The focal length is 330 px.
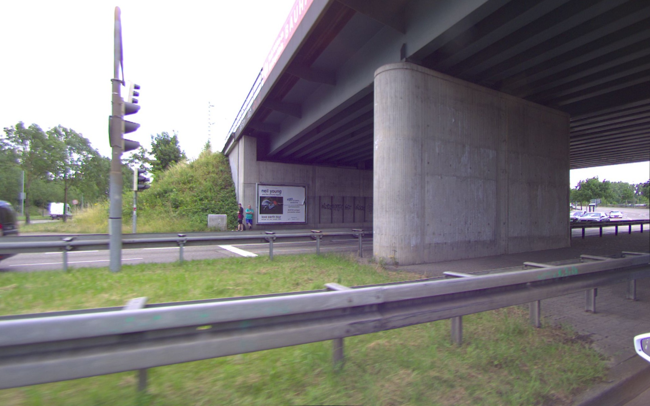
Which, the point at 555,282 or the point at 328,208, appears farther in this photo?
the point at 328,208

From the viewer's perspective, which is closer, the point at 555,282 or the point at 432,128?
the point at 555,282

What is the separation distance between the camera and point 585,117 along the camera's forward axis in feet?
46.3

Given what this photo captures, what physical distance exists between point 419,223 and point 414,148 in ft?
5.85

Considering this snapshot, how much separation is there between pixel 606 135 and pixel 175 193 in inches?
1065

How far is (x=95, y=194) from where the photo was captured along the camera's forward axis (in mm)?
54122

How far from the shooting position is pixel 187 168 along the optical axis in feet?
91.4

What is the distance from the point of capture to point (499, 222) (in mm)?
10058

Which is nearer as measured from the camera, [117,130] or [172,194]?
[117,130]

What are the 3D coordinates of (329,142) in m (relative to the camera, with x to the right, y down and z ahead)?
(0.11, -3.77, 20.90)

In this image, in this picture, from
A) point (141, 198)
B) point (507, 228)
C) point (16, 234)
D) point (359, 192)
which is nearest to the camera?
point (16, 234)

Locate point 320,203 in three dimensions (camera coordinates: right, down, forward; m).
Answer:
(-0.53, -0.11, 25.36)

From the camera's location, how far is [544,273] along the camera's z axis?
3.21 meters

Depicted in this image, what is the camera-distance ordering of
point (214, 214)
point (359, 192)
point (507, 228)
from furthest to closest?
1. point (359, 192)
2. point (214, 214)
3. point (507, 228)

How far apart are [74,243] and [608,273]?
8.41m

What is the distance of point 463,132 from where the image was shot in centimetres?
916

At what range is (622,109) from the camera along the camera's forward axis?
513 inches

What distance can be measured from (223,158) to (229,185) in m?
4.62

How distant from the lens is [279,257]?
825 cm

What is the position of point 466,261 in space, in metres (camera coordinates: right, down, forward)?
(3.40, 1.32, 8.15)

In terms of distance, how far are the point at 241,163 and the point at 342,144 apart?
6.89m

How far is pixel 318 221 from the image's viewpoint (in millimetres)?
25216

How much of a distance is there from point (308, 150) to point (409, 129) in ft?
54.8
